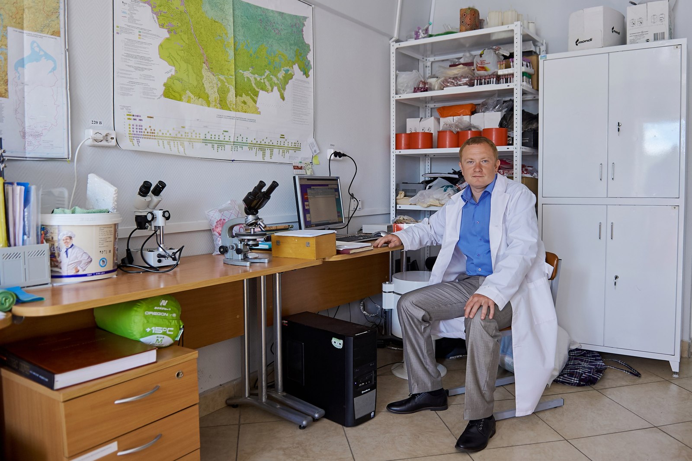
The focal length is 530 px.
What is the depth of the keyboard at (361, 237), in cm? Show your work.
Opposite edges: (336, 238), (381, 236)
Real span ≈ 25.1 cm
Span in the image = √((381 − 336)² + (238 − 236)²) = 45 px
Distance from the camera = focal length × real span / span in the image = 530 × 25.1 / 45 = 295.6 cm
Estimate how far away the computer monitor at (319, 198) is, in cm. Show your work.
Opposite edges: (319, 176), (319, 229)
Real span ≈ 29.7 cm
Span in the image = 229 − 176 = 53 px
Distance from the camera = focal length × real span / span in the image = 530 × 29.7 / 53 = 297.0 cm
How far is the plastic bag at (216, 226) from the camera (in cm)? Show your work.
Opposite edges: (243, 209), (213, 253)
Real span ≈ 25.4 cm
Span in the image = √((243 − 213)² + (253 − 209)²) = 53 px
Distance from the camera = focal length × real span / span in the image = 530 × 25.4 / 53 = 254.0 cm
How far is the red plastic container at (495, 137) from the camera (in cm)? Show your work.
Opposite edges: (482, 135), (507, 135)
Real span ≈ 16.4 cm
Span in the image = 507 − 482 = 25 px
Distance from the camera = focal length × real span / span in the image = 530 × 16.4 / 25 = 347.7 cm
